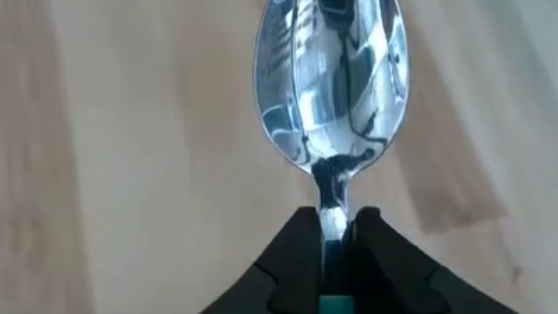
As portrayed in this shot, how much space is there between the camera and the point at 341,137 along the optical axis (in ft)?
0.36

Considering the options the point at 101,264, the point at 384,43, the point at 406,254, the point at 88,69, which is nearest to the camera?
the point at 406,254

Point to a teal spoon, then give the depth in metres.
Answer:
[329, 95], 0.109 metres

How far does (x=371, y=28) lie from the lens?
106 millimetres

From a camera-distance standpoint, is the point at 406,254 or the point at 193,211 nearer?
the point at 406,254

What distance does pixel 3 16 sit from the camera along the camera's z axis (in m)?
0.21

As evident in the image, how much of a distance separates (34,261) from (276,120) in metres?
0.12

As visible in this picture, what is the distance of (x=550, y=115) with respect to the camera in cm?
21.7

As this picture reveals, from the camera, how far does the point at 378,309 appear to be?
7.9 cm

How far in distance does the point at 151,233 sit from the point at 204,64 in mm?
79

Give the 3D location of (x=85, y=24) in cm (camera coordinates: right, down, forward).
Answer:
(-8.9, -6.1, 20.9)

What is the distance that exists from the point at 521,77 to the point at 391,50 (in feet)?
0.49

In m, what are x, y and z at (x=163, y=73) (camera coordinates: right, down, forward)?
(-0.052, -0.038, 0.205)

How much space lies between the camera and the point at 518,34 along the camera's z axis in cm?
23.0

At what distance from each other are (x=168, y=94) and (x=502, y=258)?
0.16 m

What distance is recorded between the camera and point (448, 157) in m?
0.21

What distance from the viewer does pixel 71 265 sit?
17.7 centimetres

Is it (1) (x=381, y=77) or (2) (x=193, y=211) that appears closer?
(1) (x=381, y=77)
